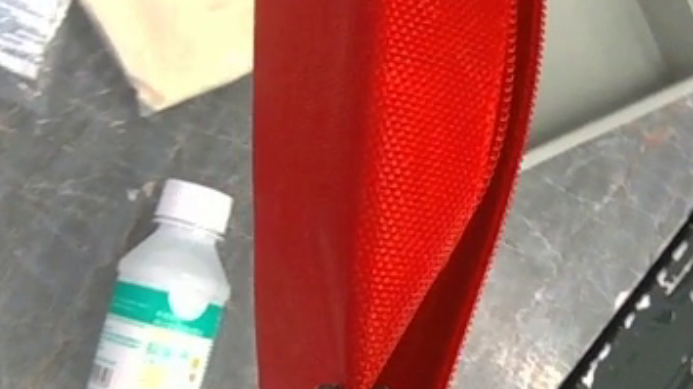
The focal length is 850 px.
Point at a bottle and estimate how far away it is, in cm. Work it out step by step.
Position in the image: (163, 323)
Endpoints: (115, 293), (218, 322)
Size in pixels = sqrt((218 - 115)**2 + (322 - 293)**2) = 107 px
Real size ~ 4.2 cm
Depth = focal length * real size / size in pixels = 850 * 4.2 / 107 = 33.4 cm
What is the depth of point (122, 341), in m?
0.33
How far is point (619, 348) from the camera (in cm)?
42.4
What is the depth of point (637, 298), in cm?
43.0
